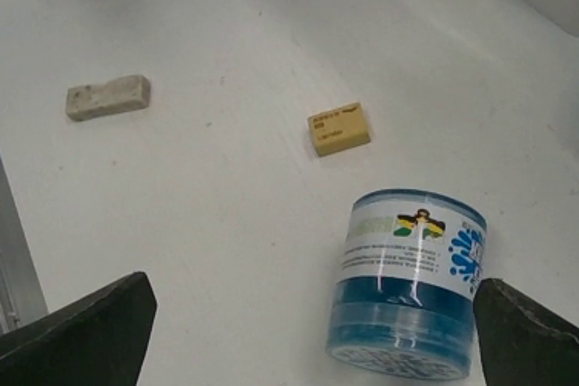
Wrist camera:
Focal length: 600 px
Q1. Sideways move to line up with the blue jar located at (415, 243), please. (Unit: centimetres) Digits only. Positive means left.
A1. -4

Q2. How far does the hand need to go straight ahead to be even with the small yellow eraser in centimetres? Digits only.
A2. 18

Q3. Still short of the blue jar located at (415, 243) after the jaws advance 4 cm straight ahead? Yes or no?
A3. yes

